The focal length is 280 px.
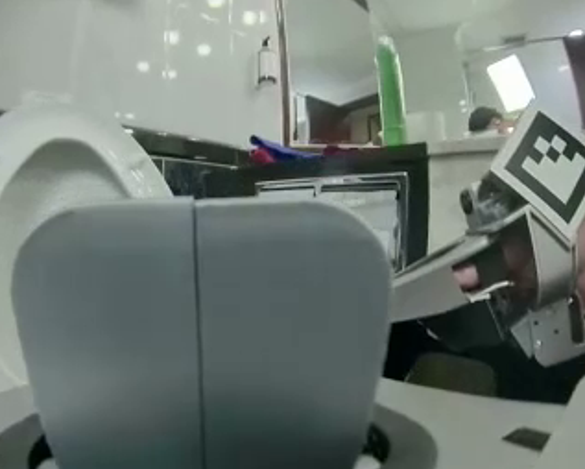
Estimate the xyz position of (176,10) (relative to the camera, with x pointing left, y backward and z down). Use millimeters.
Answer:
(283, -604, -636)

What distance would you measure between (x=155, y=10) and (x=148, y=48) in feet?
0.43

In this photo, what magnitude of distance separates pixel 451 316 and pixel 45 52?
2.486 feet

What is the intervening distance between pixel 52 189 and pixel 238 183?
41.9cm

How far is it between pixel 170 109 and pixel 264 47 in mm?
437

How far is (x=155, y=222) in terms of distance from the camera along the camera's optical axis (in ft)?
0.16

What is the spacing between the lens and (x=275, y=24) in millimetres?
944

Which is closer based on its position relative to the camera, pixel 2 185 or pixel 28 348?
pixel 28 348

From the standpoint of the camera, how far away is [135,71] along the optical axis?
1.748 ft

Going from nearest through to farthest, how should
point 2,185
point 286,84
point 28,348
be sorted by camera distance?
point 28,348
point 2,185
point 286,84

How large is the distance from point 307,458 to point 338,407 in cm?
1.8

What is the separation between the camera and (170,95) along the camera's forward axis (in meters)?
0.62

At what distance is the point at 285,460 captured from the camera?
63 millimetres

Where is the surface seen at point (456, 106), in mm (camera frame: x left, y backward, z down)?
(-1307, -2030, -950)

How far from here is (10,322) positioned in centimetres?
20.2

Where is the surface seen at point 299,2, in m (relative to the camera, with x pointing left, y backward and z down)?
(-0.088, -0.982, -0.949)

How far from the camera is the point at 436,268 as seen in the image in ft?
0.59

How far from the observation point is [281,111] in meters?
0.97

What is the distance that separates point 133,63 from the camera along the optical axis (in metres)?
0.53

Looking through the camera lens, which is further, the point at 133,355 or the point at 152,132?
the point at 152,132

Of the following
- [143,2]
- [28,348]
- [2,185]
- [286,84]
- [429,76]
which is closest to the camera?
[28,348]

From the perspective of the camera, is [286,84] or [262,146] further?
[286,84]

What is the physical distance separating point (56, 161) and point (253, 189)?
41.0 cm
